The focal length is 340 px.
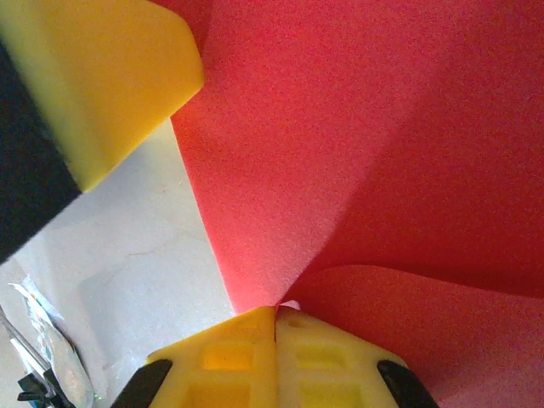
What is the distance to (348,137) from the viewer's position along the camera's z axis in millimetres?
65

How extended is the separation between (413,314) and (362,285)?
1.2cm

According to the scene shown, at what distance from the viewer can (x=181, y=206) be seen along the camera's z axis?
11.0 cm

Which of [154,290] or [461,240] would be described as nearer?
[461,240]

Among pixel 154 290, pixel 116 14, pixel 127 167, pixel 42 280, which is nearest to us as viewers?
pixel 116 14

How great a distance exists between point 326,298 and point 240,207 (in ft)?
0.109

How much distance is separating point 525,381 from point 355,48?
0.224ft

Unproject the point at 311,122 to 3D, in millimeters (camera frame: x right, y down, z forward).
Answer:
(9, -17, 69)

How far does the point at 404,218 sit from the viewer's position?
64mm

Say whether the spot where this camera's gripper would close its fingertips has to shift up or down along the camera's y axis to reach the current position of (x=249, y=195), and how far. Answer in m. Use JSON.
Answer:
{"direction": "up", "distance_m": 0.036}

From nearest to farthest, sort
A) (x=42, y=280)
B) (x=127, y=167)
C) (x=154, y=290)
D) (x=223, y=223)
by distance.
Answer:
(x=223, y=223)
(x=127, y=167)
(x=154, y=290)
(x=42, y=280)

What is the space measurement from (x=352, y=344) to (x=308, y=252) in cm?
2.3

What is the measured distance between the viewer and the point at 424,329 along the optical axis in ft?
0.232

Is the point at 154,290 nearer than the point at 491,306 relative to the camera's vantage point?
No

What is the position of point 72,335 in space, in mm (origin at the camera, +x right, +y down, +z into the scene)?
(-166, 110, 278)

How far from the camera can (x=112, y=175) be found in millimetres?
131

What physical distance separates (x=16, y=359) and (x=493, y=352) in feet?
2.492

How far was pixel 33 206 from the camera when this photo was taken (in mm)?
49

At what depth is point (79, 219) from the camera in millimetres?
170

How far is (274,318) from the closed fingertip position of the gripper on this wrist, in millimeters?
13

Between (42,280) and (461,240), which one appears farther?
(42,280)

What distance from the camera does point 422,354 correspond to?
0.073m

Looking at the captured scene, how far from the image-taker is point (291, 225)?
8.3cm

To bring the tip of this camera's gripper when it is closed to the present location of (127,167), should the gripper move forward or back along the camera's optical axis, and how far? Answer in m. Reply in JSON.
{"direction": "forward", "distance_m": 0.028}

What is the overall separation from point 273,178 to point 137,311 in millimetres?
126

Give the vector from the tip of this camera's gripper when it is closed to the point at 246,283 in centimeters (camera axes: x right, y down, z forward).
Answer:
(-0.9, -0.9, 0.9)

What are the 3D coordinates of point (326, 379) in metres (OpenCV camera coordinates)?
(0.010, 0.031, 0.059)
